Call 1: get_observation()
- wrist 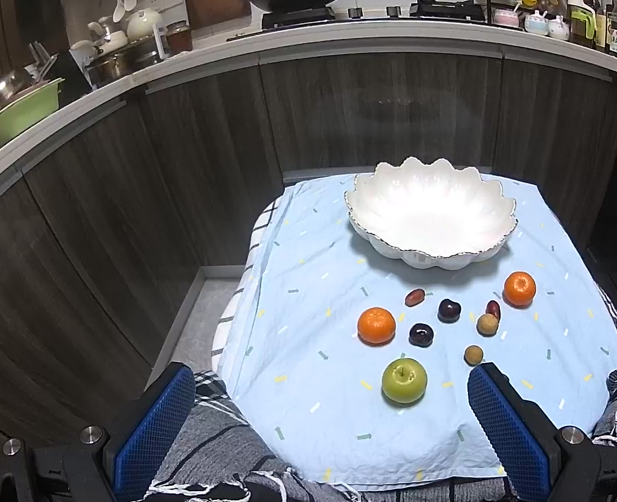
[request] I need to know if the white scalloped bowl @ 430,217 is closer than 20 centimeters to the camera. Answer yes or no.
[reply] No.
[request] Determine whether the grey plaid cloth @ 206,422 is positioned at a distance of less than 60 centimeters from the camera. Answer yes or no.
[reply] Yes.
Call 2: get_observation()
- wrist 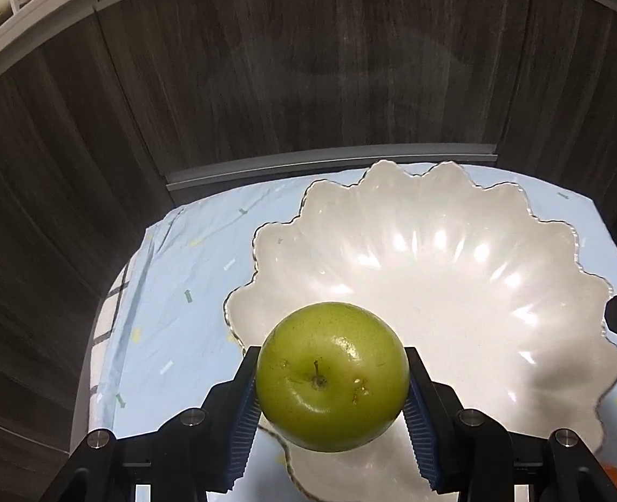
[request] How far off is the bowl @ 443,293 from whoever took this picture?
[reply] 26.9 centimeters.
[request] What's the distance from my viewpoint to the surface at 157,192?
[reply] 55.8 centimeters.
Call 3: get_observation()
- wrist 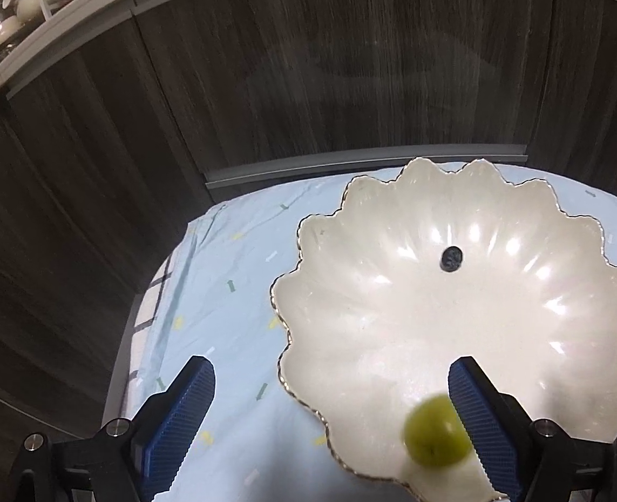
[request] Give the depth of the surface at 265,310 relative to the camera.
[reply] 29.6 centimeters.
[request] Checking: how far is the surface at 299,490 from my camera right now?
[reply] 19.1 centimeters.
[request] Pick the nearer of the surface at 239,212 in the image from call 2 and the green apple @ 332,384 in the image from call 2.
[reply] The green apple @ 332,384 in the image from call 2.
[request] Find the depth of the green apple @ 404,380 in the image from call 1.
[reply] 30.7 centimeters.
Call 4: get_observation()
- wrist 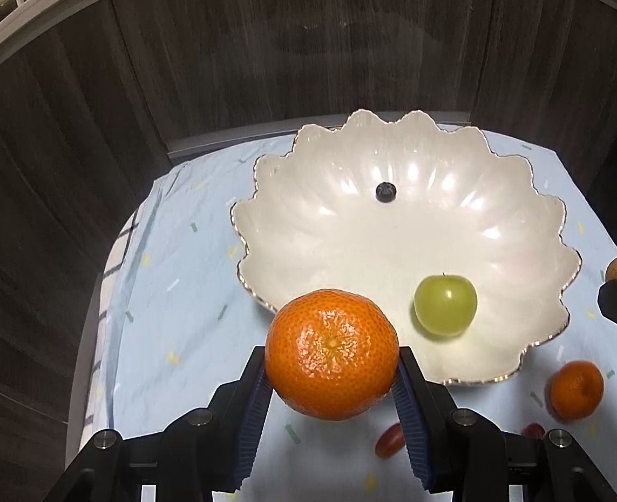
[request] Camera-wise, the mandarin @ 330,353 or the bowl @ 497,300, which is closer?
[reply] The mandarin.
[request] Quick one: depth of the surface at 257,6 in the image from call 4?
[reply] 39.0 centimeters.
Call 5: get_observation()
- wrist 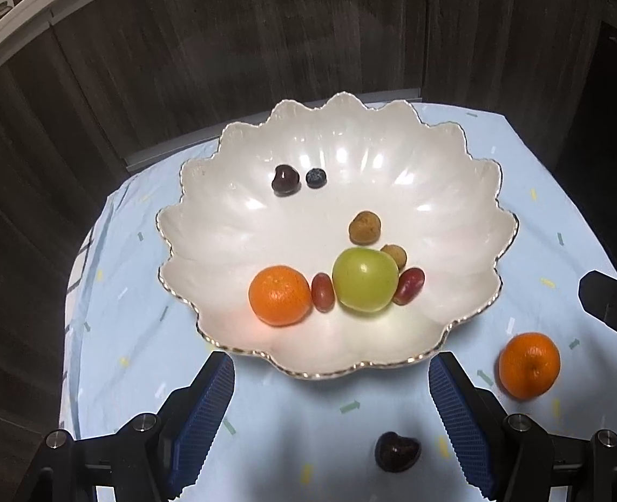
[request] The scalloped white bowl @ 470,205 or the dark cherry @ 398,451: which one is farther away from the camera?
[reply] The scalloped white bowl.
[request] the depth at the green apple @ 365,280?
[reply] 22.3 centimeters.
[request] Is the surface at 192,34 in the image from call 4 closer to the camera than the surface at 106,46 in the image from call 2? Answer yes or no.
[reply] No.
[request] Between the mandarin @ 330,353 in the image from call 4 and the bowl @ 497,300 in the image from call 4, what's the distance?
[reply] 21.9 centimeters.
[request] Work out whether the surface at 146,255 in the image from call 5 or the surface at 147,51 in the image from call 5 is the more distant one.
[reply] The surface at 147,51 in the image from call 5.
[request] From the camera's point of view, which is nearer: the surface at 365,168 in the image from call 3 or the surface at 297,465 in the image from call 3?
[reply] The surface at 297,465 in the image from call 3.
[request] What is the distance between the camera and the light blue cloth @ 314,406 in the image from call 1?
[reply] 33.9 centimeters.
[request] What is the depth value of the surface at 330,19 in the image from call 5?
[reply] 43.1 centimeters.
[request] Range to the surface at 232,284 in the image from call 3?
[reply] 32.2 centimeters.
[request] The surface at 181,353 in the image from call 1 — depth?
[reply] 99.6 centimeters.
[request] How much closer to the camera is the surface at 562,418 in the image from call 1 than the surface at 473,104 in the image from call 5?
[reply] 32.6 centimeters.
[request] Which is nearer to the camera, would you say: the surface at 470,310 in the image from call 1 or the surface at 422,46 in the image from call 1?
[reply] The surface at 470,310 in the image from call 1.
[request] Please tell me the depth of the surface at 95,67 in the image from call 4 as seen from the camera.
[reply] 41.4 centimeters.
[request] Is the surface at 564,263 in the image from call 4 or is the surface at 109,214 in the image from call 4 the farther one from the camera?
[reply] The surface at 109,214 in the image from call 4.
